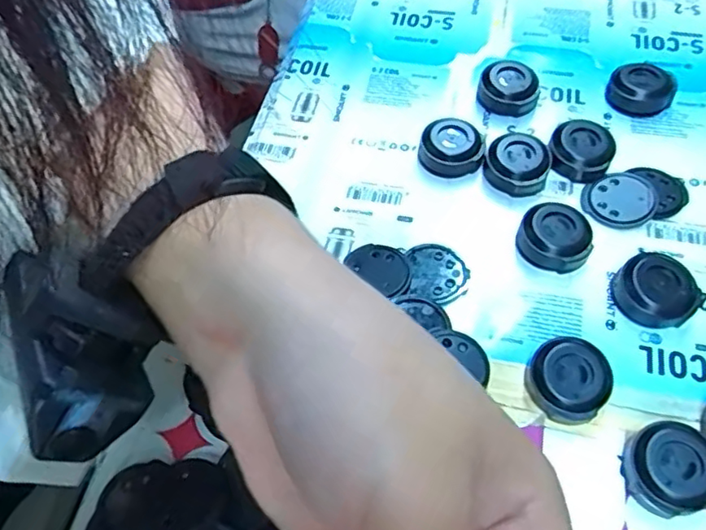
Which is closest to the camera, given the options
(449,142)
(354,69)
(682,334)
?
(682,334)

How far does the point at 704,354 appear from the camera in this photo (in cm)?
23.3

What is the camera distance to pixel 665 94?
0.979 feet

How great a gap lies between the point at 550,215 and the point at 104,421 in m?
0.189

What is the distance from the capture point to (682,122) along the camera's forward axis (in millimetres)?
302

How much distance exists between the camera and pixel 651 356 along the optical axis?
0.235 metres

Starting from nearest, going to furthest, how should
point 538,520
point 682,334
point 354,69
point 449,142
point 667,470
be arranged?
point 538,520
point 667,470
point 682,334
point 449,142
point 354,69

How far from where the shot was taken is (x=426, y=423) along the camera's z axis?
11.1 cm

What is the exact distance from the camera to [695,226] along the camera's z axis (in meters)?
0.266

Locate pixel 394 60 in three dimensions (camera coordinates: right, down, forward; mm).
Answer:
(23, -114, 331)

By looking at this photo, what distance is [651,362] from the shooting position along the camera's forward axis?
0.768 ft

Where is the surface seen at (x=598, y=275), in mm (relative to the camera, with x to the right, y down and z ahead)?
(104, 4, 253)

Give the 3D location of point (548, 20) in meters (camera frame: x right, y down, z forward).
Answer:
(0.114, -0.142, 0.347)

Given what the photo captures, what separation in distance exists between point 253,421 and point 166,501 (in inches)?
3.92

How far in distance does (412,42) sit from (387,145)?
0.255 feet

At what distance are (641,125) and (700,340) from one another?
12.0 centimetres

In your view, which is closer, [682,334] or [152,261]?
[152,261]

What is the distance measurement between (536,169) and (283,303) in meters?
0.183

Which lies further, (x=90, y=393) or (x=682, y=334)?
(x=682, y=334)

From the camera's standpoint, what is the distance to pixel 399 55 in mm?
334

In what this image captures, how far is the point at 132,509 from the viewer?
208 millimetres

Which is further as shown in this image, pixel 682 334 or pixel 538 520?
pixel 682 334

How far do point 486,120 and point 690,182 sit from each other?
10.0cm
